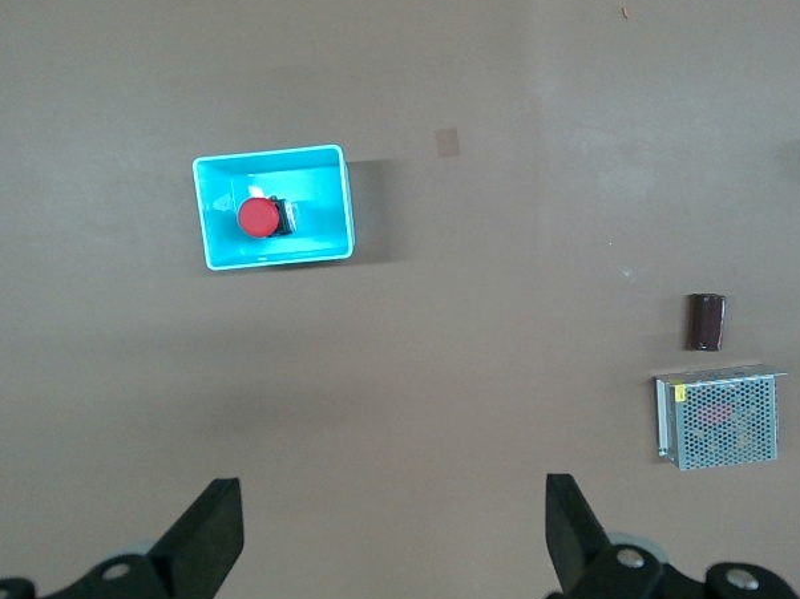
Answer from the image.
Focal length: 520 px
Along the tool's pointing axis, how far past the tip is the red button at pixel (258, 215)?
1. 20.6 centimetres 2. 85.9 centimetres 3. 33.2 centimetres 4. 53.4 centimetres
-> 3
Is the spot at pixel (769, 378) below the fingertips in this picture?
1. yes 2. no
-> 2
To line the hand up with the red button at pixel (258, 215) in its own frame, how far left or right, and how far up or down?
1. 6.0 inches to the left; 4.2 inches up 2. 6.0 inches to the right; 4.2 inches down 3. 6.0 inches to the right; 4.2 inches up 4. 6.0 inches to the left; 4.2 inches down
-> 1
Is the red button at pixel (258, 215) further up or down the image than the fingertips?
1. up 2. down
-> 1
